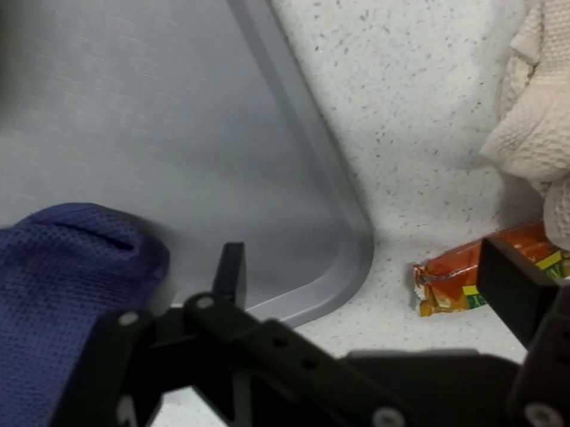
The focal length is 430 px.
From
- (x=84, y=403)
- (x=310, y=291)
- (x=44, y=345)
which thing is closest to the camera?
(x=84, y=403)

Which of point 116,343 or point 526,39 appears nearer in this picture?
point 116,343

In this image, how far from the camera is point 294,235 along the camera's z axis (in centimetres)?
29.6

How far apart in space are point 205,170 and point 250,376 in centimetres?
19.5

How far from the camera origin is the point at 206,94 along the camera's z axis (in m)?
0.251

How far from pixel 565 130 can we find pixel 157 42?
0.212m

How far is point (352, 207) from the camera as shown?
0.273 metres

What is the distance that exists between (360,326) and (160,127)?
0.688ft

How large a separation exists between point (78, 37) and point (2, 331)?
177 millimetres

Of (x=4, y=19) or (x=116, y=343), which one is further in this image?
(x=4, y=19)

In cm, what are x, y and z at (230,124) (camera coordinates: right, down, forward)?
(-3.3, -5.3, 26.0)

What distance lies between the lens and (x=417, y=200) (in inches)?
11.52

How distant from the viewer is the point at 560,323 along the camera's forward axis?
3.73 inches

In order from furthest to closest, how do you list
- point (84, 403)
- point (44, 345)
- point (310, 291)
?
point (310, 291) → point (44, 345) → point (84, 403)

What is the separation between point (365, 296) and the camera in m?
0.327

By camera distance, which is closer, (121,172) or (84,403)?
(84,403)

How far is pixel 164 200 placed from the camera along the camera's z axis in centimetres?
28.0

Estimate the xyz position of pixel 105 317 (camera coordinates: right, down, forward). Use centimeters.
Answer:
(-4.4, 2.6, 10.7)

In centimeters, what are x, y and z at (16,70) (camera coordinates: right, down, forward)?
(-15.0, -8.0, 24.0)

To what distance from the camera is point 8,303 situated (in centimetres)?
25.7

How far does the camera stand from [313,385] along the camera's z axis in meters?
0.078

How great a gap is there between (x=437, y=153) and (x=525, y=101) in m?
0.069

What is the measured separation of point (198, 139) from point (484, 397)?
0.217 m
